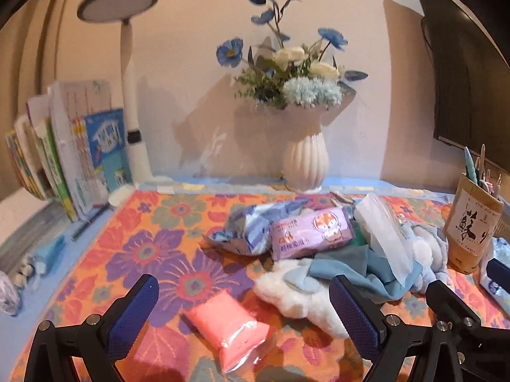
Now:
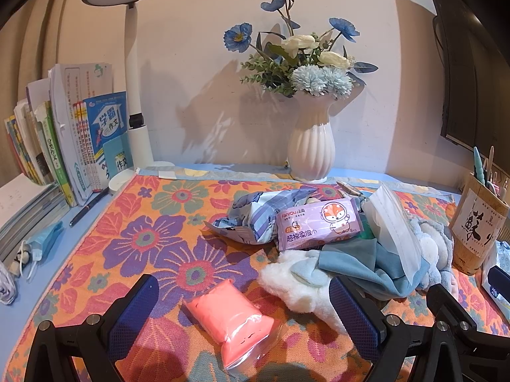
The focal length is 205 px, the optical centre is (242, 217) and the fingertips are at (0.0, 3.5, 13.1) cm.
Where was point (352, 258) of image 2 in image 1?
[343, 264]
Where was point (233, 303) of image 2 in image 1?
[230, 311]
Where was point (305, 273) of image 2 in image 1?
[298, 281]
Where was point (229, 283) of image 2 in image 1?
[226, 293]
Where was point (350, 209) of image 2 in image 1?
[342, 218]
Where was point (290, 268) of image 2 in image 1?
[283, 277]
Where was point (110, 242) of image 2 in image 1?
[112, 256]
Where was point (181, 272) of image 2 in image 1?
[181, 283]
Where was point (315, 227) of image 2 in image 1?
[307, 236]
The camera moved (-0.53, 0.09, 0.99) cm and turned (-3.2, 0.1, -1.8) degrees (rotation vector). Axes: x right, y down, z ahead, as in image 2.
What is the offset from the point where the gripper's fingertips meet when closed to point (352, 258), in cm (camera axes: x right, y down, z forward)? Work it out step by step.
Same point in image 1: (343, 264)
Lens distortion: too large to triangulate
Estimated depth ≈ 14.3 cm
Right of the camera ≈ 8.6 cm
Down from the camera ≈ 3.2 cm
Offset = (right, down, depth) − fingertips = (8.6, 3.2, 14.3) − (0.0, 3.5, 13.1) = (8.6, -0.3, 1.2) cm
If I closed now, would that point be between the fingertips? no
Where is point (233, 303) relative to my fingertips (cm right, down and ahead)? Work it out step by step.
Same point in image 1: (230, 311)
Lens distortion: small
Corrected for the turn = (230, 311) rotated by (3.2, -0.1, 1.8) degrees = (227, 297)
Shift in x = 227 − 233 = -6 px, too small to triangulate
Estimated depth ≈ 14.0 cm
Right of the camera ≈ -0.7 cm
Down from the camera ≈ 6.3 cm
Offset = (right, down, depth) − fingertips = (-0.7, 6.3, 14.0) − (0.0, 3.5, 13.1) = (-0.7, 2.8, 0.9) cm
If I closed now, would that point be between the fingertips? no
